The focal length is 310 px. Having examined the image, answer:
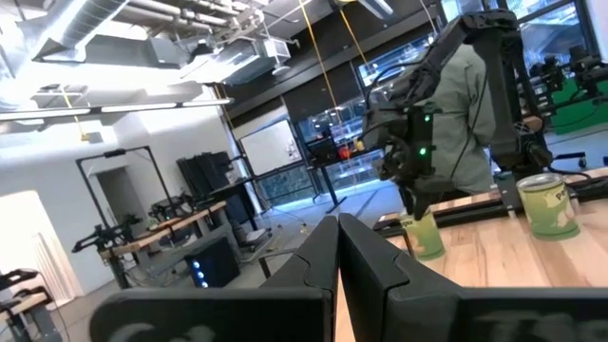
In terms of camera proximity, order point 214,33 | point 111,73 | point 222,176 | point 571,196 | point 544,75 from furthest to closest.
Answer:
point 222,176 > point 214,33 > point 111,73 > point 544,75 > point 571,196

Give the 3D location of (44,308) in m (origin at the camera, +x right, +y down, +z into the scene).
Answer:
(-1.962, 1.001, 2.272)

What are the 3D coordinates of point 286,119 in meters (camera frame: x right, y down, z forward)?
(-0.350, -0.925, 5.190)

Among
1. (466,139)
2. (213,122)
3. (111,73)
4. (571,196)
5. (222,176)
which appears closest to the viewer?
(571,196)

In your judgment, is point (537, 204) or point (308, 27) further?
point (308, 27)

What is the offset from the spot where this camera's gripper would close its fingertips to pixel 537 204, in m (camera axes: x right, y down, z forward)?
(0.384, 0.033, 0.411)

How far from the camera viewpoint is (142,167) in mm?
4199

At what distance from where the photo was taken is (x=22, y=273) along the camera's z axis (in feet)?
7.939

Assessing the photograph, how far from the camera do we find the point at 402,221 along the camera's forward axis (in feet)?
2.088

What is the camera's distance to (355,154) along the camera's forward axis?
460.3 centimetres

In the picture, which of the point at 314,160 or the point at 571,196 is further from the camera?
the point at 314,160

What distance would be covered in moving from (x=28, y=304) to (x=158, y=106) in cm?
304.6

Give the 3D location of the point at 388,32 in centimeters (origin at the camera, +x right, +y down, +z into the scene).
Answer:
(115.4, -201.8, 436.8)

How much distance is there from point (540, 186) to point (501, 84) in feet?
0.777

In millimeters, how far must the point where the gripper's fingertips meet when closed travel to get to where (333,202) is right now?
5024

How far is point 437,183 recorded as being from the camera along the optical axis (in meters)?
0.506

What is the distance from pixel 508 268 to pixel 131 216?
3.723 meters

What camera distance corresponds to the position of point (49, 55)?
2.776m

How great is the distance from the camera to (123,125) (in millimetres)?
4535

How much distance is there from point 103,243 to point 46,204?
1.645 metres

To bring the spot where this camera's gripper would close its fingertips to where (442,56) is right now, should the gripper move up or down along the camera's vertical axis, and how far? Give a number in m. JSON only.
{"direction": "up", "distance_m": 0.243}

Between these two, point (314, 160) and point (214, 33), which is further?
point (314, 160)

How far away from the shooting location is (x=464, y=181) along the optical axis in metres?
1.119

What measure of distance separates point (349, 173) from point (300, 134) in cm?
102.6

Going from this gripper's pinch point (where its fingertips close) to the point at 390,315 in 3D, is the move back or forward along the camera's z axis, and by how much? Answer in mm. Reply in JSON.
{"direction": "back", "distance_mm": 53}

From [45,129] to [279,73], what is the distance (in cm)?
355.7

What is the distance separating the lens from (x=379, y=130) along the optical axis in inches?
20.67
